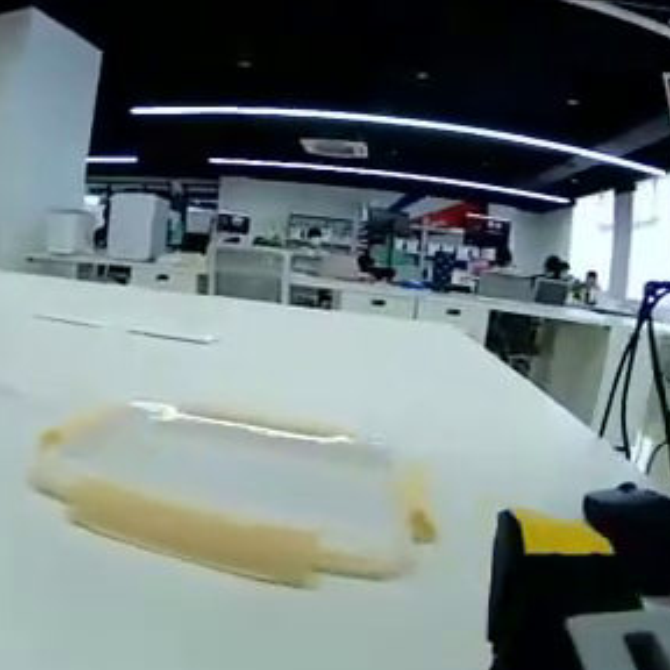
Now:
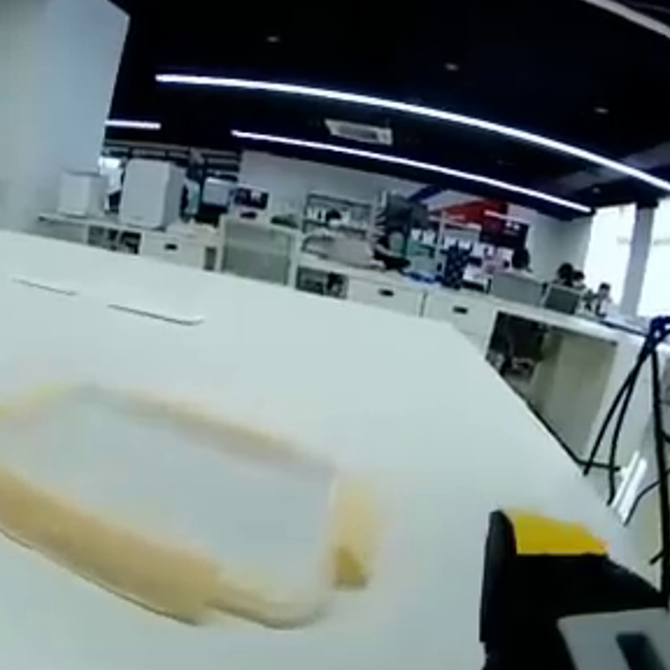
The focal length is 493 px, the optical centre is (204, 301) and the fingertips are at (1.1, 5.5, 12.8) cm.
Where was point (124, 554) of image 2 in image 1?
[220, 539]
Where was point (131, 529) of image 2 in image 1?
[227, 513]
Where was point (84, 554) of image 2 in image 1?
[183, 543]
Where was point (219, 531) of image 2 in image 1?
[303, 510]
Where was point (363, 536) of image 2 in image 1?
[430, 501]
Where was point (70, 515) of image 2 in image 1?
[159, 512]
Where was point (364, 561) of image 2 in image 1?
[435, 522]
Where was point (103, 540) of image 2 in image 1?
[196, 530]
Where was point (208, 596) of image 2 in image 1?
[310, 563]
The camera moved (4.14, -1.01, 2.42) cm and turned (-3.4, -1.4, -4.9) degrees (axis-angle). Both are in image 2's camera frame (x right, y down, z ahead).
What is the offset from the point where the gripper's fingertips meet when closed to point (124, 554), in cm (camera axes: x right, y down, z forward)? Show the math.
In image 1: (220, 539)
Lens distortion: too large to triangulate
Estimated depth ≈ 17.6 cm
Right of the camera ≈ -3.2 cm
Down from the camera ≈ 10.1 cm
Offset = (right, down, depth) − fingertips = (-3.2, 10.1, 17.6) − (1.1, 5.5, 12.8) = (-4.3, 4.6, 4.8) cm
Between the fingers? no
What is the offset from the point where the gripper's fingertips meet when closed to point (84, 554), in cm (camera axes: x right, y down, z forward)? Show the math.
In image 1: (183, 543)
Lens distortion: too large to triangulate
Estimated depth ≈ 17.7 cm
Right of the camera ≈ -4.9 cm
Down from the camera ≈ 10.3 cm
Offset = (right, down, depth) − fingertips = (-4.9, 10.3, 17.7) − (1.1, 5.5, 12.8) = (-6.0, 4.8, 4.9) cm
Between the fingers? no
